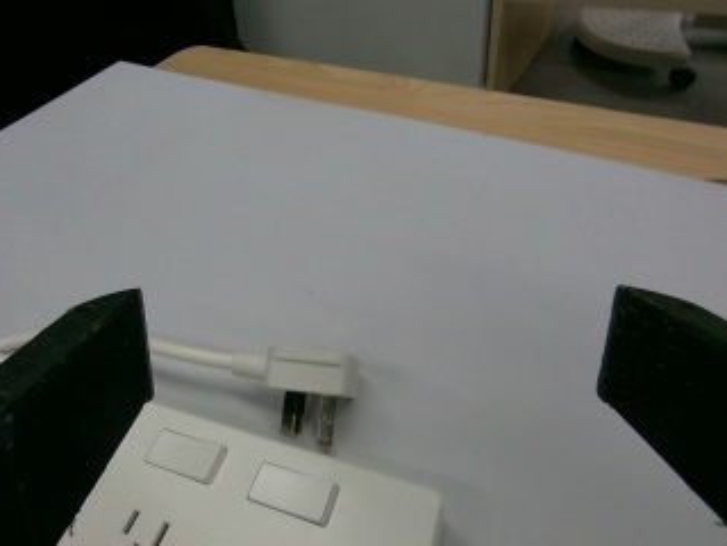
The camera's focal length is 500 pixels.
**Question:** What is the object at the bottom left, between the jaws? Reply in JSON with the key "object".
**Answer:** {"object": "white power strip"}

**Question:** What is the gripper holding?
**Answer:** The gripper's jaws are open and it isn't holding anything.

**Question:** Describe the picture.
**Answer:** Two dark gripper jaws are open over a white-covered table with a white corded plug and a white power strip with switches on it.

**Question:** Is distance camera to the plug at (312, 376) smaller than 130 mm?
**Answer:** No.

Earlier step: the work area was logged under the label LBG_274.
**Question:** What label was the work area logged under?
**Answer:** The work area was logged under the label LBG_274.

